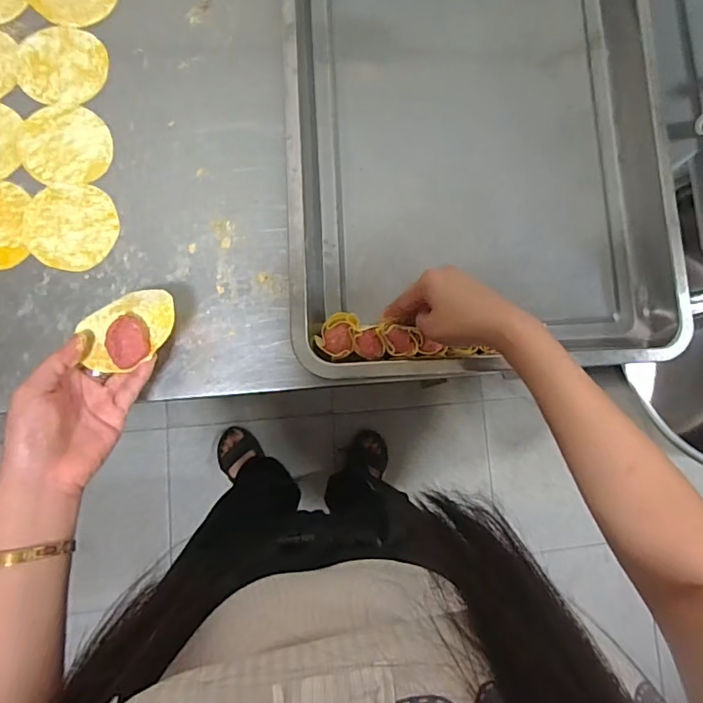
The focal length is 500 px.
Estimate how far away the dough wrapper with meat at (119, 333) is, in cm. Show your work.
Edges: (81, 360), (174, 303)
Real size ≈ 8.8 cm
Size in pixels = √((174 - 81)² + (360 - 303)²) = 109 px
Distance = focal length × real size / size in pixels = 500 × 8.8 / 109 = 40.4 cm
